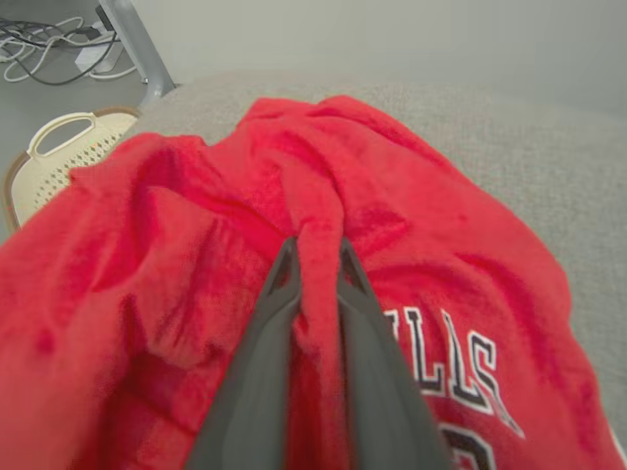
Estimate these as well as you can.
Operator: Can you measure point (x=286, y=202) to point (x=554, y=171) (centimetres)? Format: JSON
Robot: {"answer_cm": 12.8}
Operator: Can you measure point (x=500, y=151) to point (x=558, y=141) (centimetres)? Format: JSON
Robot: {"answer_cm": 3.4}
Operator: Can you measure point (x=266, y=187) to point (x=388, y=222) (centimetres)? Format: JSON
Robot: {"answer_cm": 5.2}
Operator: In this picture, how far from the camera is point (x=558, y=141) (centimetres)? Format: JSON
Robot: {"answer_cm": 15.6}
Operator: Is it point (x=266, y=187) or point (x=500, y=151) that's farther from the camera? Format: JSON
Robot: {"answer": "point (x=500, y=151)"}
